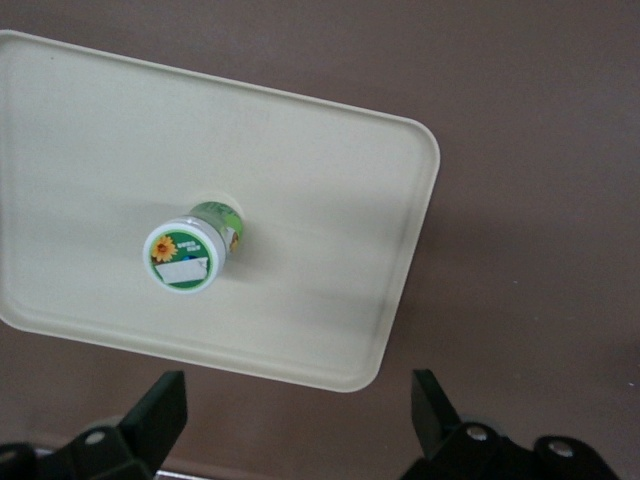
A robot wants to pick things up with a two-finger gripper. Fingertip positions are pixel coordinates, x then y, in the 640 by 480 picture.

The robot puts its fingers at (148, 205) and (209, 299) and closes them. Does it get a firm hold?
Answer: Yes

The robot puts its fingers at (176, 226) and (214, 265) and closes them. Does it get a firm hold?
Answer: No

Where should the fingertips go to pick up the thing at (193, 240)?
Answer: [[158, 209], [230, 280]]

